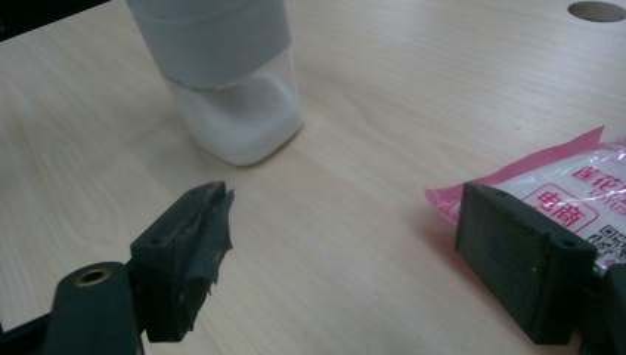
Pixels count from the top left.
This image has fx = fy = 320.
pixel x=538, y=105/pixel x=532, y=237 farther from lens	pixel x=538, y=105
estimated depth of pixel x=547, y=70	25.8 cm
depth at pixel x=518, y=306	7.3 cm
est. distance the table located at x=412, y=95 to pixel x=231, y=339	21.3 cm
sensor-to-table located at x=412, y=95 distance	25.7 cm
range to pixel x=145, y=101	29.5 cm
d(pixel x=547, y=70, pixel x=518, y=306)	26.2 cm
